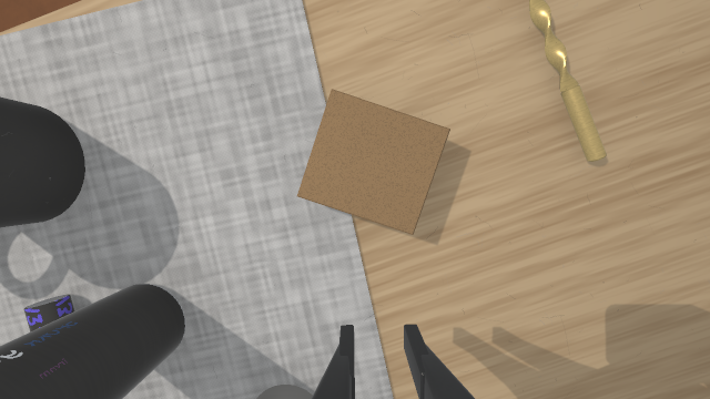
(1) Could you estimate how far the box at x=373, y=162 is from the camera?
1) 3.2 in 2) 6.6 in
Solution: 2)
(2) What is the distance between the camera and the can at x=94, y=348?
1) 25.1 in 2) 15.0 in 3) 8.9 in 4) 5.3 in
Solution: 4)
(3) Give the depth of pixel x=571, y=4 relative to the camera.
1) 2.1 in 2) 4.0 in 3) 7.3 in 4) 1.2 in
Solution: 3)
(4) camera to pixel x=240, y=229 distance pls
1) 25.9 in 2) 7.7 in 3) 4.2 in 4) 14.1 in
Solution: 2)
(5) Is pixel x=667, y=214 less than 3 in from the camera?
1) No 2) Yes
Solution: 1)
